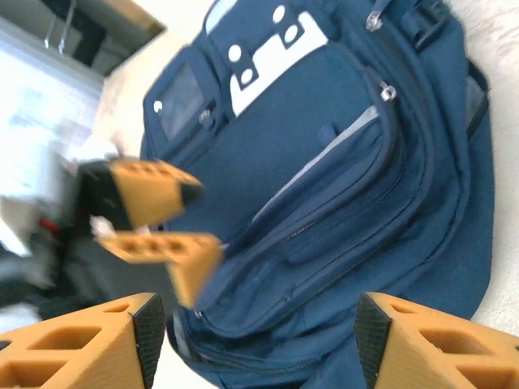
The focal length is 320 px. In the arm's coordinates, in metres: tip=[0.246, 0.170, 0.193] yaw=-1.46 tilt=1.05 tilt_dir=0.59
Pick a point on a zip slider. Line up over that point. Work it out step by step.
Zip slider: at (374, 22)
Spot straight below the gripper: (392, 319)
Gap right in the picture ≈ 0.021 m, after correcting for the viewing angle (in raw pixels, the point is left of the landing spot)
Gap up in the picture ≈ 0.220 m
Picture right, in the arm's axes = (cos(yaw), sin(yaw)) = (cos(-1.46), sin(-1.46)) = (0.111, -0.994)
Picture up, in the arm's axes = (-sin(yaw), cos(yaw)) = (0.994, 0.111)
Move = gap right × picture right + gap up × picture up = 0.021 × (0.111, -0.994) + 0.220 × (0.994, 0.111) = (0.221, 0.004) m
Target = tip + move = (0.246, 0.170) + (0.221, 0.004) = (0.467, 0.174) m
Distance to move = √(0.221² + 0.004²) = 0.221 m
Lined up before moving (within 0.02 m)? 0.221 ≥ 0.02, so no
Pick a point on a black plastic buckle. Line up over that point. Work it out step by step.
Black plastic buckle: at (431, 14)
Spot straight below the gripper: (392, 319)
Gap right in the picture ≈ 0.060 m
Gap up in the picture ≈ 0.203 m
Picture right, in the arm's axes = (cos(yaw), sin(yaw)) = (cos(-1.46), sin(-1.46)) = (0.111, -0.994)
Picture up, in the arm's axes = (-sin(yaw), cos(yaw)) = (0.994, 0.111)
Move = gap right × picture right + gap up × picture up = 0.060 × (0.111, -0.994) + 0.203 × (0.994, 0.111) = (0.208, -0.037) m
Target = tip + move = (0.246, 0.170) + (0.208, -0.037) = (0.454, 0.133) m
Distance to move = √(0.208² + (-0.037)²) = 0.211 m
Lined up before moving (within 0.02 m)? 0.211 ≥ 0.02, so no
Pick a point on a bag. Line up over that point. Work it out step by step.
Bag: at (328, 121)
Spot straight below the gripper: (392, 319)
Gap right in the picture ≈ -0.021 m
Gap up in the picture ≈ 0.137 m
Picture right, in the arm's axes = (cos(yaw), sin(yaw)) = (cos(-1.46), sin(-1.46)) = (0.111, -0.994)
Picture up, in the arm's axes = (-sin(yaw), cos(yaw)) = (0.994, 0.111)
Move = gap right × picture right + gap up × picture up = -0.021 × (0.111, -0.994) + 0.137 × (0.994, 0.111) = (0.134, 0.036) m
Target = tip + move = (0.246, 0.170) + (0.134, 0.036) = (0.380, 0.206) m
Distance to move = √(0.134² + 0.036²) = 0.139 m
Lined up before moving (within 0.02 m)? 0.139 ≥ 0.02, so no
